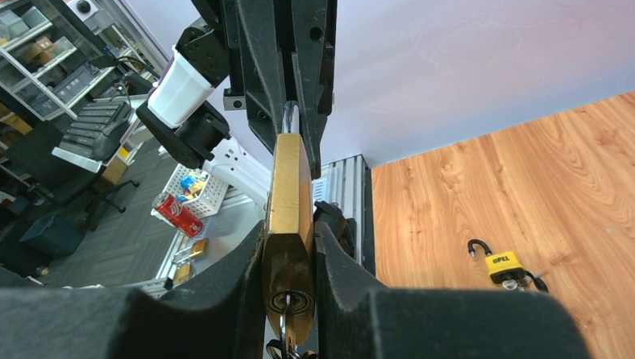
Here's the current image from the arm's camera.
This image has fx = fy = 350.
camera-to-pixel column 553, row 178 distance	0.609 m
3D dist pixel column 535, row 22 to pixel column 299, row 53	0.644 m
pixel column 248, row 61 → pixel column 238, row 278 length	0.168 m
